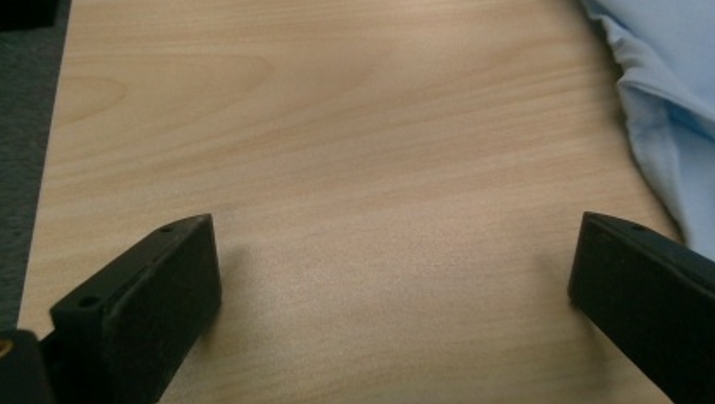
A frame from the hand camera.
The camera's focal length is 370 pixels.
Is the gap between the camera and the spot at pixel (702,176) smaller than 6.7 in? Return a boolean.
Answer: True
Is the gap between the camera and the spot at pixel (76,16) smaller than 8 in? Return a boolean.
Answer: True
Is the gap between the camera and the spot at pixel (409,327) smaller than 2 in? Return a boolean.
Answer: False
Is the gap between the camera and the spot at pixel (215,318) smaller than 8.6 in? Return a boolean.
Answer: True
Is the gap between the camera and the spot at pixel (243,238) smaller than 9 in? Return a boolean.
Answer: True
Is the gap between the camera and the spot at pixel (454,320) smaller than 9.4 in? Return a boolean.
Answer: True
